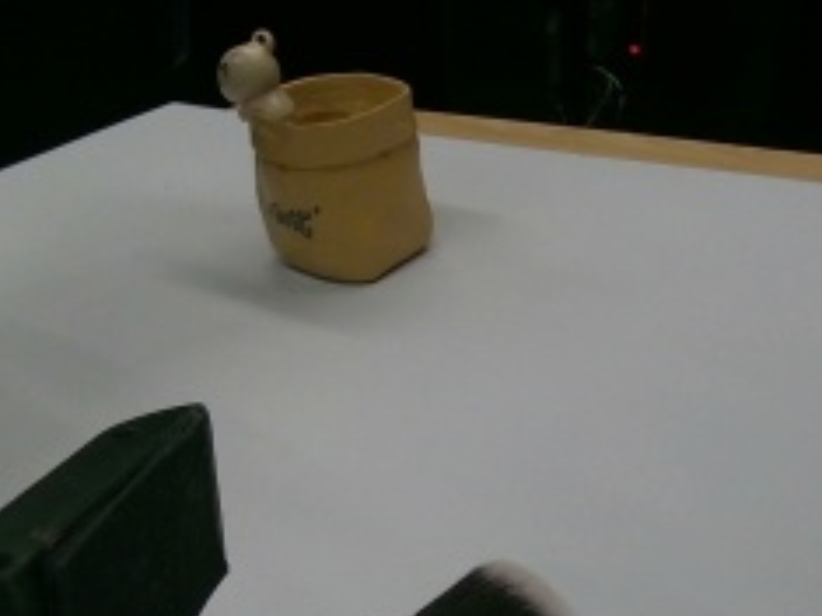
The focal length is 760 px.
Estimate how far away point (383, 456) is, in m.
0.259
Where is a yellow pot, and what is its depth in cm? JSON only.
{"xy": [341, 176], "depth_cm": 32.6}
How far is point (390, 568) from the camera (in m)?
0.220
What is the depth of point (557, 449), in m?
0.254
